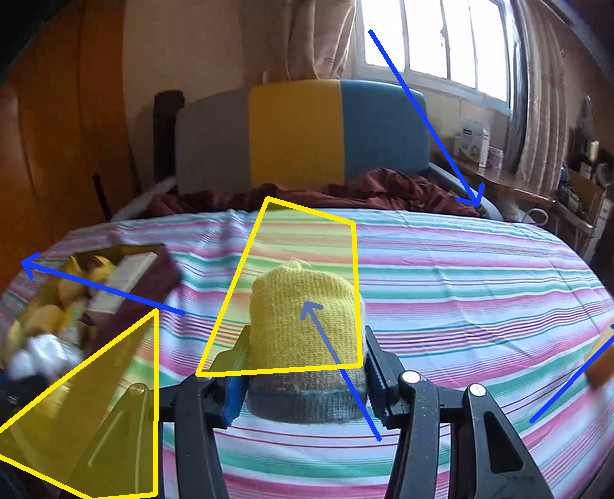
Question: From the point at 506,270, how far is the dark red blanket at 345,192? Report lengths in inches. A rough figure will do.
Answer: 16 in

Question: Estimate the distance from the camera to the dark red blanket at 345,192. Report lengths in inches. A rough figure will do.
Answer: 22 in

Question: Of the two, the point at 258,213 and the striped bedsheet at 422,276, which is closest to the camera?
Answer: The striped bedsheet at 422,276

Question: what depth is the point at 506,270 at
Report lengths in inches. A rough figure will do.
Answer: 11 in

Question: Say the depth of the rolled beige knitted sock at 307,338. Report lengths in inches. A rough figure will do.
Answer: 3 in

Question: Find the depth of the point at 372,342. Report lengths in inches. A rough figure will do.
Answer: 4 in

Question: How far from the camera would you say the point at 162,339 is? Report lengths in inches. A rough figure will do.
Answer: 8 in

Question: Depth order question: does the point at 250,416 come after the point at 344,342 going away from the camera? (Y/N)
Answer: Y

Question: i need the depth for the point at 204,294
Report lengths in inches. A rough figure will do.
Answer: 10 in

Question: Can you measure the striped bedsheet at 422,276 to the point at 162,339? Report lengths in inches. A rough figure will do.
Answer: 12 in

